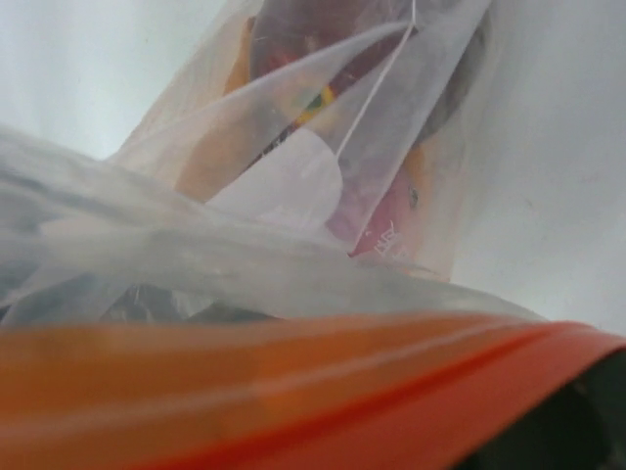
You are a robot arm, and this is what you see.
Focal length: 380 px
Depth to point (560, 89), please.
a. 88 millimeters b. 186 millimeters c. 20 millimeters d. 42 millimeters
b. 186 millimeters
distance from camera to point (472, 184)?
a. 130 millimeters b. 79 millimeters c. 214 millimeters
c. 214 millimeters
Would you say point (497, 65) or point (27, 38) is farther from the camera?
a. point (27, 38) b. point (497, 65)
a. point (27, 38)
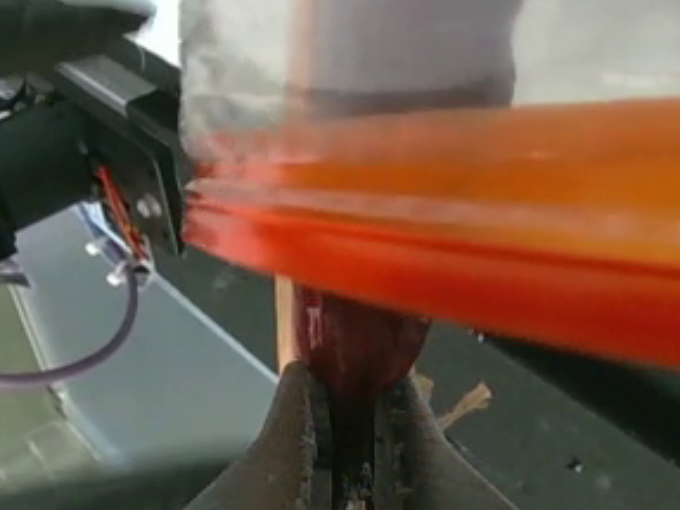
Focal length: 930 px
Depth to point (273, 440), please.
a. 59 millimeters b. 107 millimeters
b. 107 millimeters
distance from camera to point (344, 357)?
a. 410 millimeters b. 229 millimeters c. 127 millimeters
c. 127 millimeters
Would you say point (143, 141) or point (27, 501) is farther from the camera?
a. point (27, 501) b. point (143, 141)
b. point (143, 141)
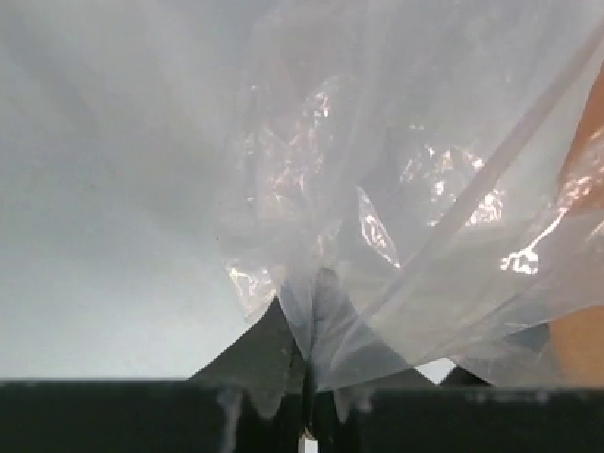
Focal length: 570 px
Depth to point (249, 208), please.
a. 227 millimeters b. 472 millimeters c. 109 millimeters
a. 227 millimeters
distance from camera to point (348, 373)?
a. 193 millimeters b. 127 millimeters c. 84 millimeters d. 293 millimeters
c. 84 millimeters
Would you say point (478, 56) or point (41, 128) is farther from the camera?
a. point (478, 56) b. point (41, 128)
a. point (478, 56)
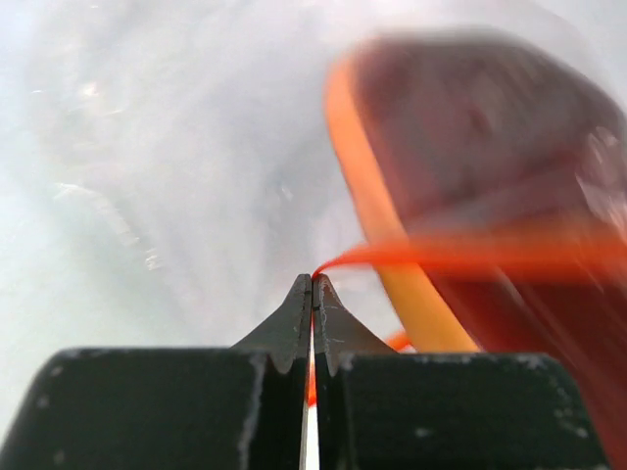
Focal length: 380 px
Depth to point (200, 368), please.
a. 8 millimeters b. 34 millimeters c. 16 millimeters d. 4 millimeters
b. 34 millimeters
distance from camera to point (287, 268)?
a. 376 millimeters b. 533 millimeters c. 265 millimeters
c. 265 millimeters
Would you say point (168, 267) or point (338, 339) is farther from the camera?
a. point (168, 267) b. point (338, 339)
a. point (168, 267)
